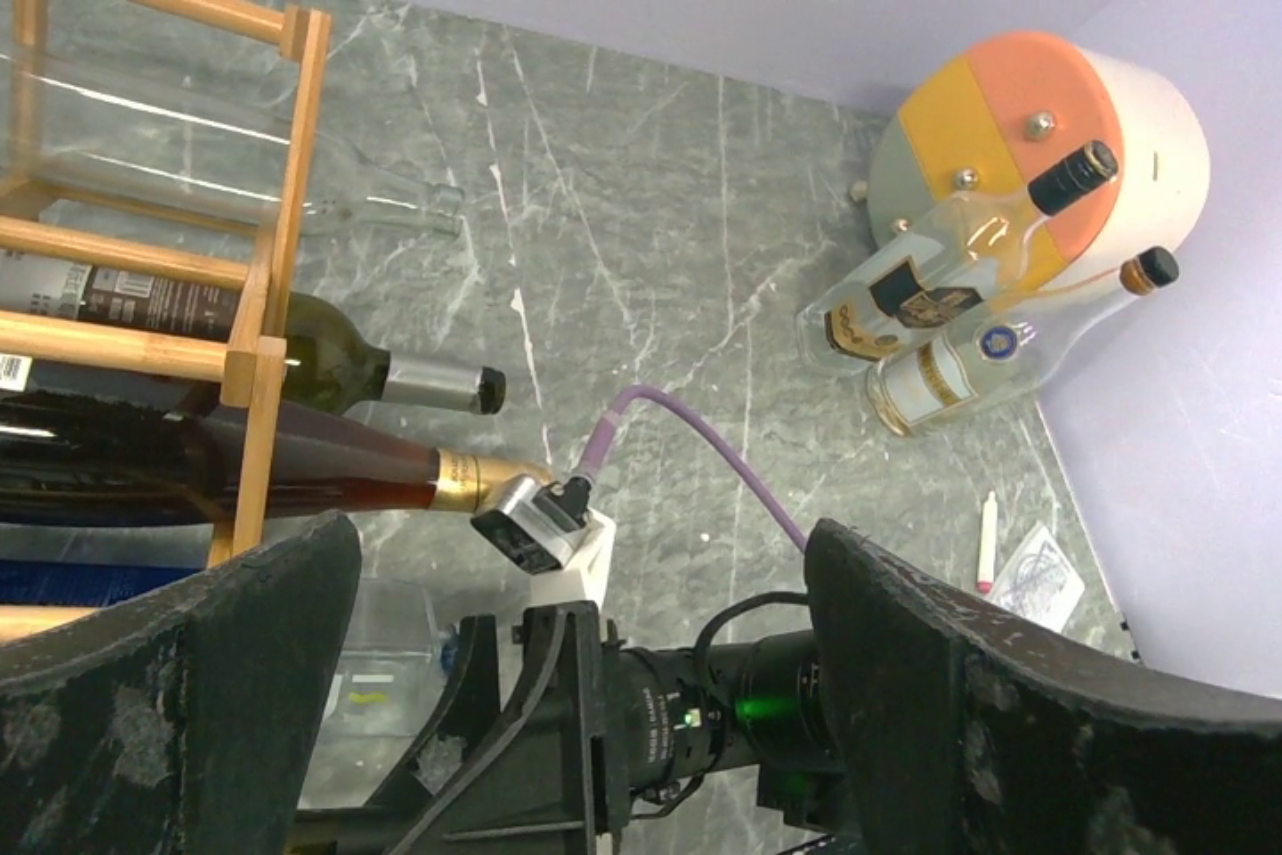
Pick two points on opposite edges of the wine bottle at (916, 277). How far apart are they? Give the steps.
Real span ≈ 28.5 cm
Edges: (801, 347), (1114, 160)
Apparent span = √((1114 − 801)² + (347 − 160)²) = 365 px
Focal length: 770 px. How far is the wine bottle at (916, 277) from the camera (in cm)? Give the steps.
Distance = focal length × real span ÷ apparent span = 770 × 28.5 ÷ 365 = 60.1 cm
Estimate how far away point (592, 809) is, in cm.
26.5
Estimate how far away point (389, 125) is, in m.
0.590
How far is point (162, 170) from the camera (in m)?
0.395
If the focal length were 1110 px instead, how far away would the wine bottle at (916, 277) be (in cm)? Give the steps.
Distance = focal length × real span ÷ apparent span = 1110 × 28.5 ÷ 365 = 86.7 cm
